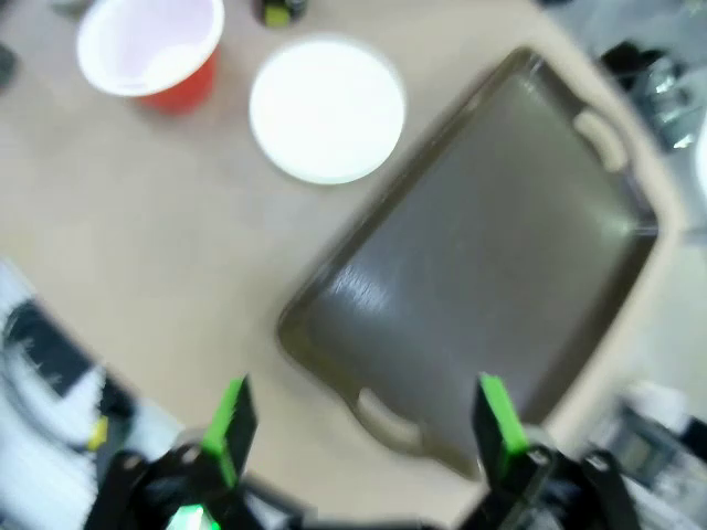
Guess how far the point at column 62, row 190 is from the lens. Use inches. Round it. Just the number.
11

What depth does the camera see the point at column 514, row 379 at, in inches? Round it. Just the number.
15

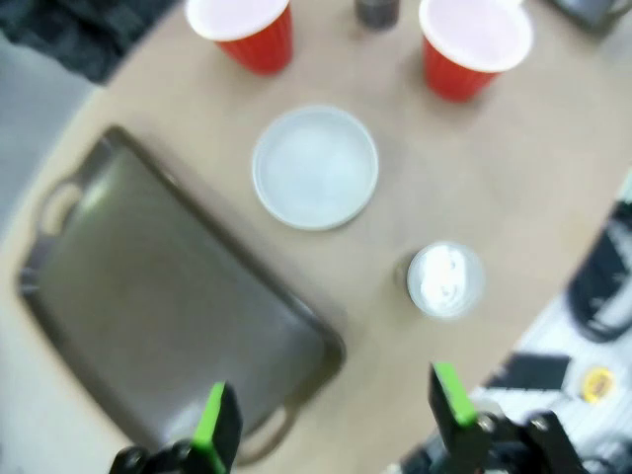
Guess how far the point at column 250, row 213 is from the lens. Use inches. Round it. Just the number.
14

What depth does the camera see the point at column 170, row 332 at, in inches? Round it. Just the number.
14

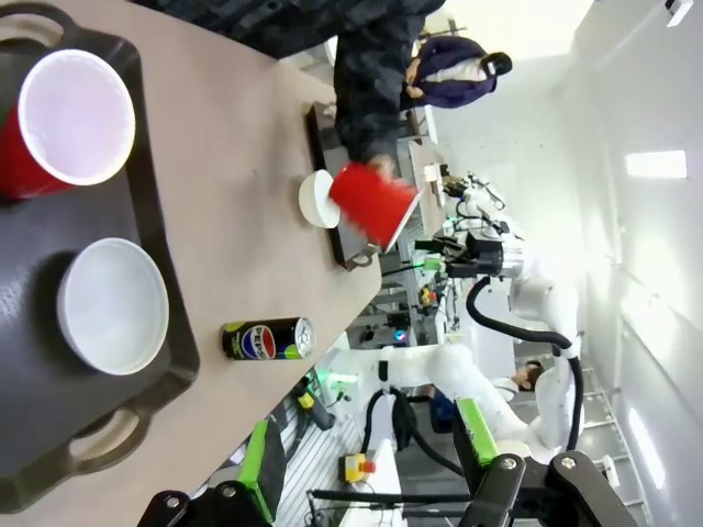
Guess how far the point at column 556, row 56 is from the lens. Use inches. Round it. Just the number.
142

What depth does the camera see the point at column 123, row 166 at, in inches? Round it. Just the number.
15

